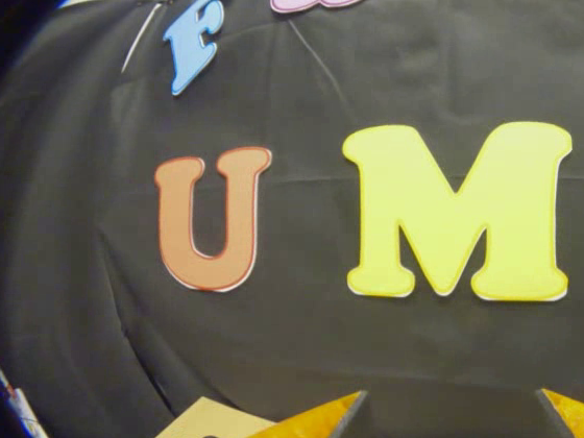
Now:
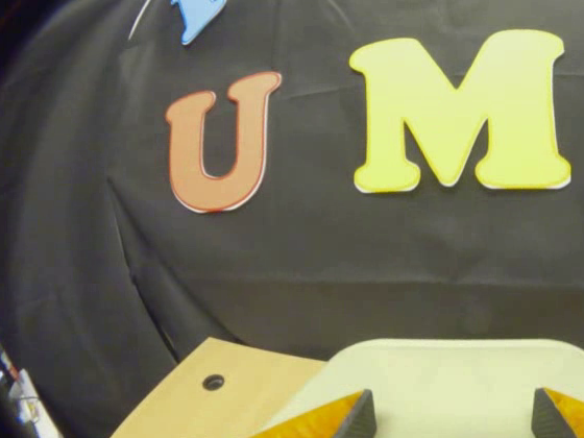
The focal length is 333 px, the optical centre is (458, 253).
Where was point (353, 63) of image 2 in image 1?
[346, 150]
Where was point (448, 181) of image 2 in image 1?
[443, 291]
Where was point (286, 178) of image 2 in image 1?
[277, 269]
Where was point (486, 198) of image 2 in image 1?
[481, 307]
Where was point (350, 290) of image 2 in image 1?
[344, 380]
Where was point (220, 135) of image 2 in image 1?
[209, 211]
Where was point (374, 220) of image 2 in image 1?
[368, 318]
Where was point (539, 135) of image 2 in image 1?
[538, 247]
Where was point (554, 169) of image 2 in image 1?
[550, 283]
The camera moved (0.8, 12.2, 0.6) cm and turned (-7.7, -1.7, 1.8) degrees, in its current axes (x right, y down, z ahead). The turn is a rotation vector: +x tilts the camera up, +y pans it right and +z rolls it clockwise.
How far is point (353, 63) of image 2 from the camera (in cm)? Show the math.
Match in image 1: (346, 150)
Lens distortion: too large to triangulate
Estimated depth ~ 45.3 cm
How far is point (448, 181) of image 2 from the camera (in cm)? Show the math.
Match in image 1: (443, 291)
Lens distortion: too large to triangulate
Estimated depth ~ 51.2 cm
